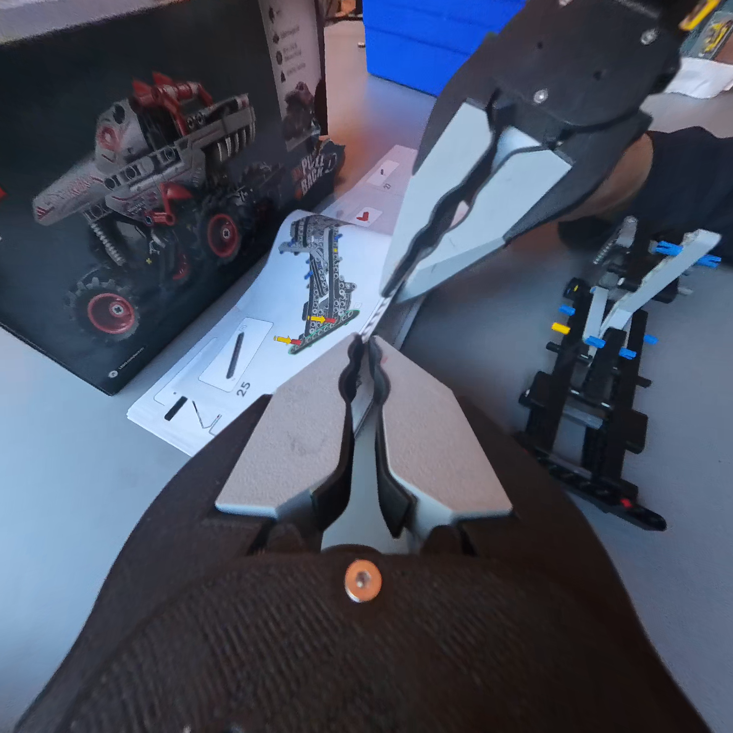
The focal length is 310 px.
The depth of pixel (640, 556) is 15.0 cm.
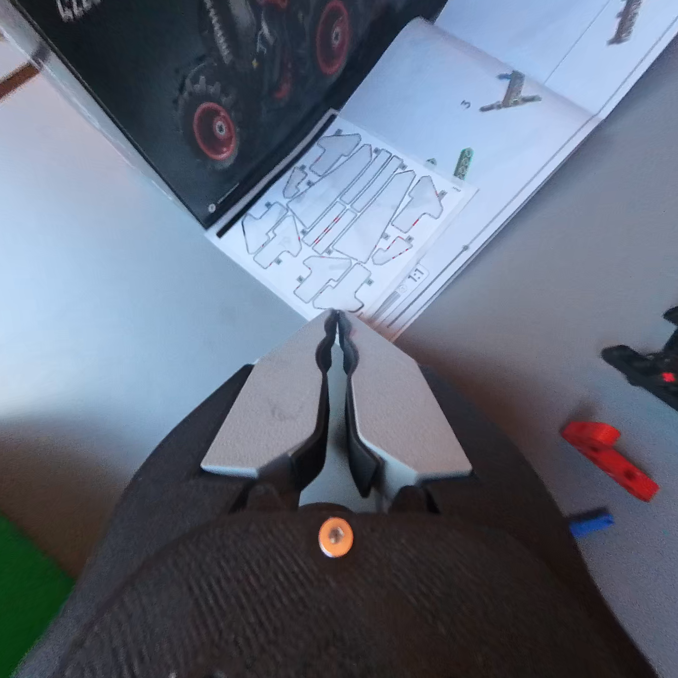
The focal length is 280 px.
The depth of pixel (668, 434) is 13.1 cm.
